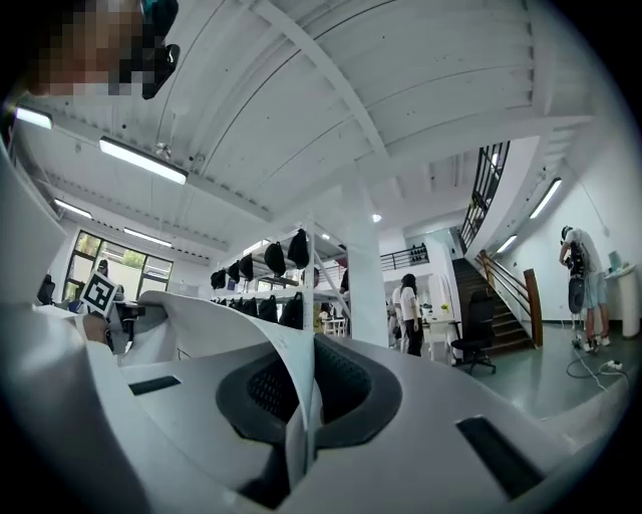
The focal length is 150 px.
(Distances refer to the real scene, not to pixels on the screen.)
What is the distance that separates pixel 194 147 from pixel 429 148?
7.973 feet

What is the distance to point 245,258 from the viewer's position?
4.387 feet

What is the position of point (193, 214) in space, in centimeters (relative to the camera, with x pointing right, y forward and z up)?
(-232.2, 229.3, 81.7)

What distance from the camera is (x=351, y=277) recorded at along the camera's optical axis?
3.984ft

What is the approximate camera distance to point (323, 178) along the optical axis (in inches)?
70.52

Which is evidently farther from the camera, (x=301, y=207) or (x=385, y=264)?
(x=385, y=264)

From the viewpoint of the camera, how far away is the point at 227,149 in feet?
4.272

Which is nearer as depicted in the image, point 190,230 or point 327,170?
point 327,170

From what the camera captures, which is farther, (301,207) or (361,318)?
(301,207)

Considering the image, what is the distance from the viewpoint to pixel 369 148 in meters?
1.367

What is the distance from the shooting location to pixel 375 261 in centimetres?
117.9

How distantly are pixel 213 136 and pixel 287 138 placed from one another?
2.579 ft

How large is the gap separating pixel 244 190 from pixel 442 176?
6.466m

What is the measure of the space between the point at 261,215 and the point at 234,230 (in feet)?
3.499

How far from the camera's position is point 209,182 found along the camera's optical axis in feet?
5.410

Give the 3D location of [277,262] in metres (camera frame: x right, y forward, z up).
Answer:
(-0.290, 1.054, -0.030)

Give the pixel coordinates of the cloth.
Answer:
(232, 322)

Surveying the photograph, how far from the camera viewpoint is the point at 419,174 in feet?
14.077
